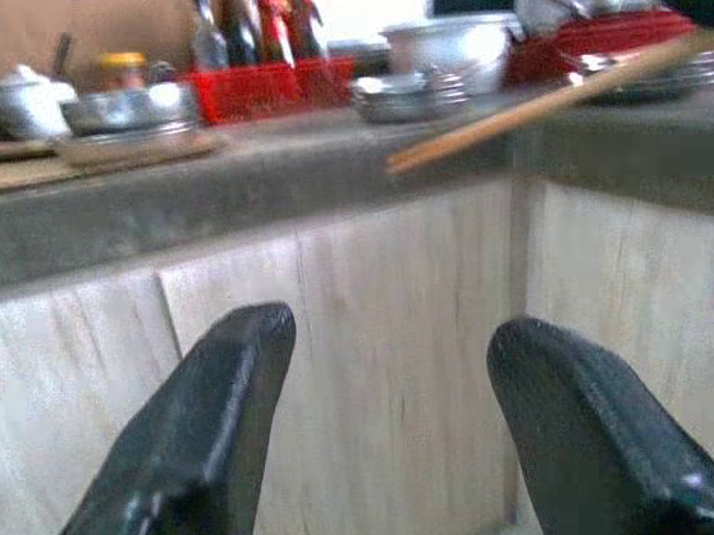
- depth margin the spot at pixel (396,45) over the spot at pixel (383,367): 0.170 m
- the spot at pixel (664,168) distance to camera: 0.546 m
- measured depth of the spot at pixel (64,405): 0.538 m
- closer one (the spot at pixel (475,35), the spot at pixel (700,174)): the spot at pixel (700,174)
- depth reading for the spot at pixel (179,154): 0.548 m
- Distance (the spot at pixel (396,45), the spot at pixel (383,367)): 0.546 m
